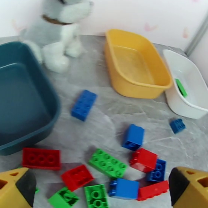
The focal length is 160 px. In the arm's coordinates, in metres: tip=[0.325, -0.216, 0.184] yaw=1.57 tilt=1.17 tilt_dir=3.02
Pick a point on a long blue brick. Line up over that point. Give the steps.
Long blue brick: pixel (83, 104)
Where the gripper would land: (74, 194)
Gap right in the image ≈ 0.004 m
Gap up in the image ≈ 0.174 m
Image right, in the arm's axes = (cos(yaw), sin(yaw)) = (cos(1.57), sin(1.57)) = (0.001, 1.000)
Image up, in the arm's axes = (-sin(yaw), cos(yaw)) = (-1.000, 0.001)
Move = gap right × image right + gap up × image up = 0.004 × (0.001, 1.000) + 0.174 × (-1.000, 0.001) = (-0.174, 0.004) m
New position = tip + move = (0.325, -0.216) + (-0.174, 0.004) = (0.151, -0.212) m
Length of the move = √((-0.174)² + 0.004²) = 0.174 m
Already lined up (within 0.02 m)? 0.174 ≥ 0.02, so no
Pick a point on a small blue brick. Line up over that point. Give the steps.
Small blue brick: pixel (177, 125)
Where the gripper would land: (74, 194)
Gap right in the image ≈ 0.236 m
Gap up in the image ≈ 0.157 m
Image right, in the arm's axes = (cos(yaw), sin(yaw)) = (cos(1.57), sin(1.57)) = (0.001, 1.000)
Image up, in the arm's axes = (-sin(yaw), cos(yaw)) = (-1.000, 0.001)
Move = gap right × image right + gap up × image up = 0.236 × (0.001, 1.000) + 0.157 × (-1.000, 0.001) = (-0.157, 0.236) m
New position = tip + move = (0.325, -0.216) + (-0.157, 0.236) = (0.168, 0.020) m
Length of the move = √((-0.157)² + 0.236²) = 0.283 m
Already lined up (within 0.02 m)? 0.283 ≥ 0.02, so no
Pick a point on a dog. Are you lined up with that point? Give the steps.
Dog: pixel (58, 24)
Where the gripper would land: (74, 194)
Gap right in the image ≈ -0.084 m
Gap up in the image ≈ 0.295 m
Image right, in the arm's axes = (cos(yaw), sin(yaw)) = (cos(1.57), sin(1.57)) = (0.001, 1.000)
Image up, in the arm's axes = (-sin(yaw), cos(yaw)) = (-1.000, 0.001)
Move = gap right × image right + gap up × image up = -0.084 × (0.001, 1.000) + 0.295 × (-1.000, 0.001) = (-0.295, -0.084) m
New position = tip + move = (0.325, -0.216) + (-0.295, -0.084) = (0.030, -0.300) m
Length of the move = √((-0.295)² + (-0.084)²) = 0.307 m
Lined up (within 0.02 m)? 0.307 ≥ 0.02, so no
